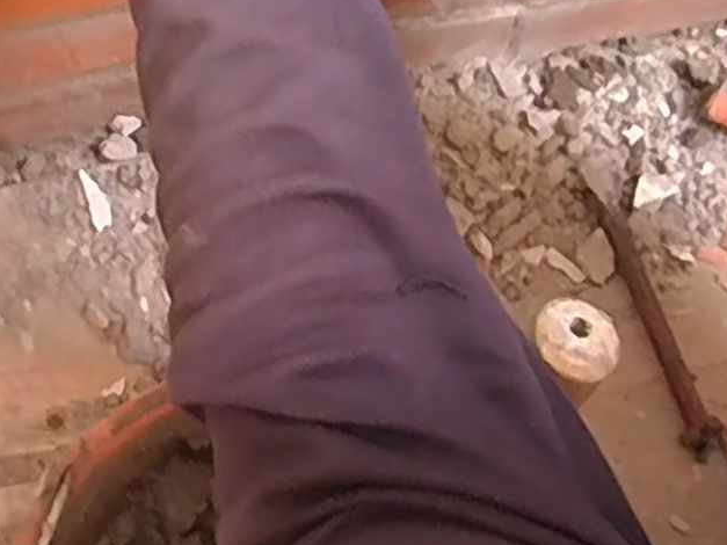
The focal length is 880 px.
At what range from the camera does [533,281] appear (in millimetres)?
633

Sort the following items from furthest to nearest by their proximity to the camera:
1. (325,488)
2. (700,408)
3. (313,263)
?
(700,408)
(313,263)
(325,488)

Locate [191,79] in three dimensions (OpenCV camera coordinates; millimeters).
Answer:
(-47, -52, 239)

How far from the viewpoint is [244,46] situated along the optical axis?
0.235 metres

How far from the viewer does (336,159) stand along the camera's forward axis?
23.5cm

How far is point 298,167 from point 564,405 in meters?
0.105

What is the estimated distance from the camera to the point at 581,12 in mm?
648

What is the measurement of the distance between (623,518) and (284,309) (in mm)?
115

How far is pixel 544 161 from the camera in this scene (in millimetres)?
652

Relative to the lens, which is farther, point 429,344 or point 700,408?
point 700,408

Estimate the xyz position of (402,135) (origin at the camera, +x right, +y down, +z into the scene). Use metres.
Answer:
(0.012, -0.041, 0.264)

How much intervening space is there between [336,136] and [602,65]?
49.1cm

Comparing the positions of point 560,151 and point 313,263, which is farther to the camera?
point 560,151

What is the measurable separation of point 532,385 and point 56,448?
0.444m

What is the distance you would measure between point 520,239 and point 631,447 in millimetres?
162

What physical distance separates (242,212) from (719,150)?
1.745 feet

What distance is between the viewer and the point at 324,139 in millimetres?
235

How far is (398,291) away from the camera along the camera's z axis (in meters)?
0.243

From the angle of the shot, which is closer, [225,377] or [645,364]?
[225,377]

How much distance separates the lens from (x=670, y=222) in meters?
0.645

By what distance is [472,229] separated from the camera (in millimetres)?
638

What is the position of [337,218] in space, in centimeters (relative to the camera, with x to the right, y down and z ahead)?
(-0.7, -1.4, 23.4)

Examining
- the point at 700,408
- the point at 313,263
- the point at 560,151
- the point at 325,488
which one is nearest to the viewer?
the point at 325,488
